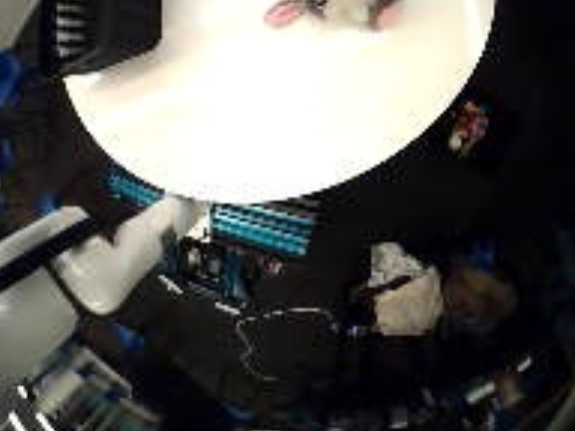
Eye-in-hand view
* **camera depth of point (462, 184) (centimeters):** 98.5
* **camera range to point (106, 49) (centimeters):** 20.1
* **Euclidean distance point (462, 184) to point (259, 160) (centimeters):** 112.3
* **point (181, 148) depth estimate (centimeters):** 39.0
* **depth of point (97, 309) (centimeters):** 25.7
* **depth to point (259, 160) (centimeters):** 37.1
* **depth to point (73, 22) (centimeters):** 24.3
